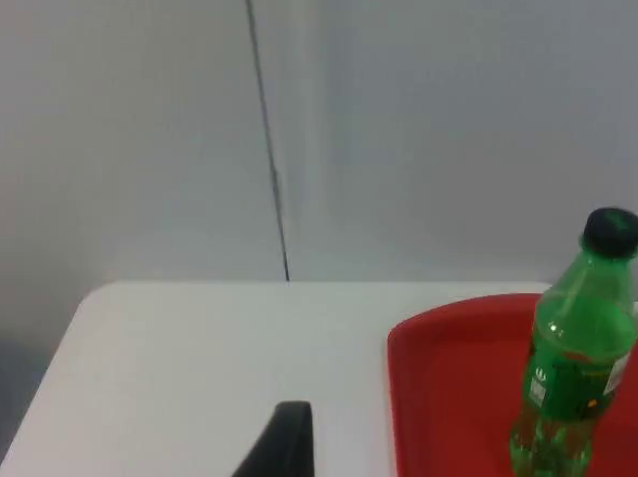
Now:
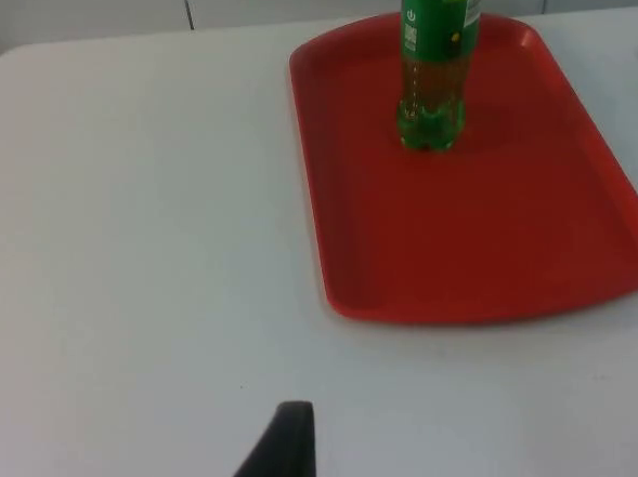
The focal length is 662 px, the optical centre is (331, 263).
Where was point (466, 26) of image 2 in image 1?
[605, 394]
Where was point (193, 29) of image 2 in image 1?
[288, 281]
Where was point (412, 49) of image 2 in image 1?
[537, 403]
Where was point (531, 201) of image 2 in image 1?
out of view
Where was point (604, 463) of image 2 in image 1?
out of view
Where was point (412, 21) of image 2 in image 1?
[541, 380]
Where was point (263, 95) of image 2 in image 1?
[357, 378]
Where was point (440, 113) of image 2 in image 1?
[563, 457]
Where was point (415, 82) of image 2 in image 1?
[537, 428]
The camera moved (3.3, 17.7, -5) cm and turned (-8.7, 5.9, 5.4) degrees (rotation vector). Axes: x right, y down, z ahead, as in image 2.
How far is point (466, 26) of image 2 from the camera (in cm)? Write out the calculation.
In image 1: (605, 394)
Lens distortion: small
Corrected for the turn = (605, 394) rotated by (8.7, -5.9, -5.4) degrees = (531, 267)
Shift in y = 267 − 26 = 241 px
Pixels from centre = 267 − 263 = 4 px
Depth = (focal length × move down − pixels from centre × move ahead) / shift = (662 × 17.7 − 4 × (-5)) / 241 = (11717.4 − (-20)) / 241 = 11737.4 / 241 = 48.7 cm
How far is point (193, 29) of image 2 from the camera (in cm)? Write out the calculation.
In image 1: (288, 281)
Lens distortion: small
Corrected for the turn = (288, 281) rotated by (8.7, -5.9, -5.4) degrees = (215, 187)
Shift in y = 187 − 29 = 158 px
Pixels from centre = 187 − 263 = -76 px
Depth = (focal length × move down − pixels from centre × move ahead) / shift = (662 × 17.7 − (-76) × (-5)) / 158 = (11717.4 − 380) / 158 = 11337.4 / 158 = 71.8 cm
